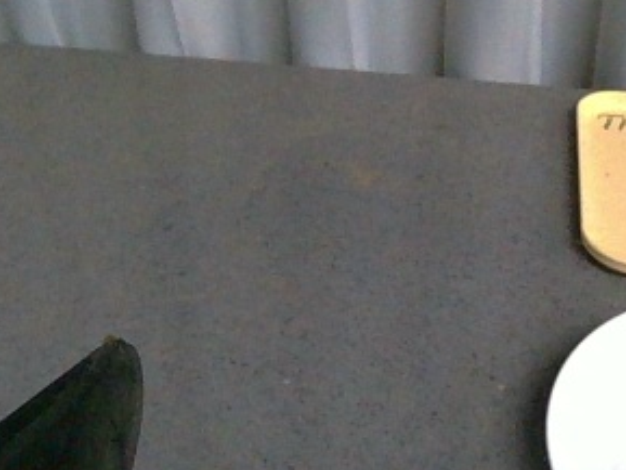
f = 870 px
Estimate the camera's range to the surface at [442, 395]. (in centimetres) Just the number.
42.2
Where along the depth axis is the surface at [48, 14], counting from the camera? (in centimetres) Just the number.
76.3
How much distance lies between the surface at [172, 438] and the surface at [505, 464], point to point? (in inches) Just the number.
6.0
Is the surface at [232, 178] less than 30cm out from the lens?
no
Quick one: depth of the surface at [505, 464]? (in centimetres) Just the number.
38.3
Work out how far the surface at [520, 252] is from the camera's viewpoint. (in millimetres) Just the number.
515
